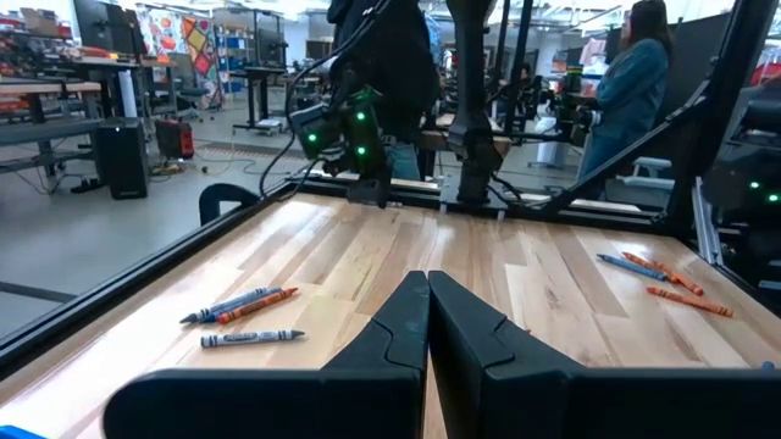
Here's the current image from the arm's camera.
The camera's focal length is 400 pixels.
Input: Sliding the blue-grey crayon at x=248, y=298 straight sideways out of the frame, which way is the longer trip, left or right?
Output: right
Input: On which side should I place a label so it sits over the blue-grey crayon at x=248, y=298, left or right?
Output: left
